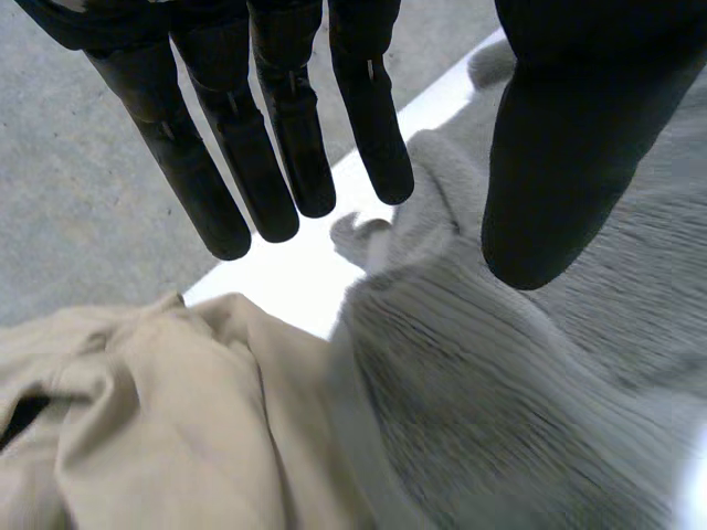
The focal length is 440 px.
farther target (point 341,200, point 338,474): point 341,200
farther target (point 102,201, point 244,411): point 102,201
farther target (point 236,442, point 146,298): point 146,298
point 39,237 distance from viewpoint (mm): 540
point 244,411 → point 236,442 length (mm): 13
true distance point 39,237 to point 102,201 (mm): 86
